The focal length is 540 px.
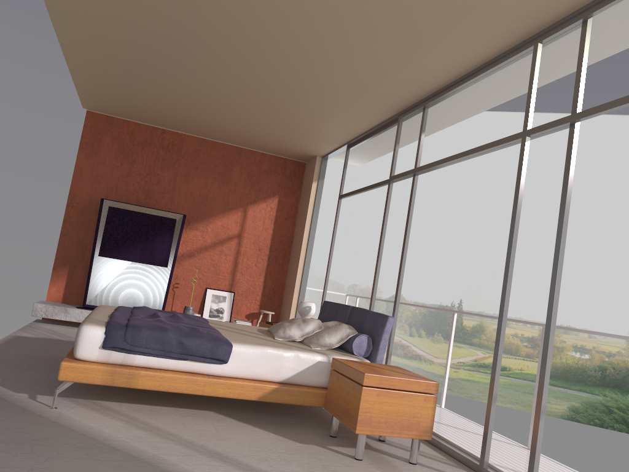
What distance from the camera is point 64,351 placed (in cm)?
564

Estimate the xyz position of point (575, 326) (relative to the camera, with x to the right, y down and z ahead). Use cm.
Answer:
(1060, 365, 2209)

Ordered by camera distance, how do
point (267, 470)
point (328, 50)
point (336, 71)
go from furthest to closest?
1. point (336, 71)
2. point (328, 50)
3. point (267, 470)

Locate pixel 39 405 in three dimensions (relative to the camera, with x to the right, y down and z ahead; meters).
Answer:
(-1.82, 1.12, 3.60)

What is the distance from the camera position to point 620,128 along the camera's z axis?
22.6 meters

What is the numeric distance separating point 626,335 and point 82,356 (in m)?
22.7

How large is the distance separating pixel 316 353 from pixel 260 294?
184 inches

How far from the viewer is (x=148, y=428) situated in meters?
3.49

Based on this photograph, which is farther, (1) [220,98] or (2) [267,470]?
(1) [220,98]

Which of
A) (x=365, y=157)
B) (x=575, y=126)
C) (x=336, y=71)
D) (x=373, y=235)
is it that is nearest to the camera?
(x=575, y=126)

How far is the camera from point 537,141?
934 inches

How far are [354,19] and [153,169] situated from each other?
5.08 m

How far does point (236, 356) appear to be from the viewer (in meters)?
4.02

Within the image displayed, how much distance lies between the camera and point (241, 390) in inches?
156

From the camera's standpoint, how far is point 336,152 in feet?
26.6

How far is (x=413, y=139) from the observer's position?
7.00 metres

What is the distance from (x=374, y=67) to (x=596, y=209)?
67.8 ft

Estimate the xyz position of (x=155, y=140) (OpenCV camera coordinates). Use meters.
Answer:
(-2.46, -1.48, 8.44)

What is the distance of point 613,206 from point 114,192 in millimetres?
20724

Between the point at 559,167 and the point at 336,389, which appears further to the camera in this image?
the point at 559,167

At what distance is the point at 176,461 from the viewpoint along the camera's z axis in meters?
2.98

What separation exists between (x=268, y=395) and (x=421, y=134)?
3.07 metres

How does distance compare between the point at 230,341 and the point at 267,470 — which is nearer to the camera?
the point at 267,470
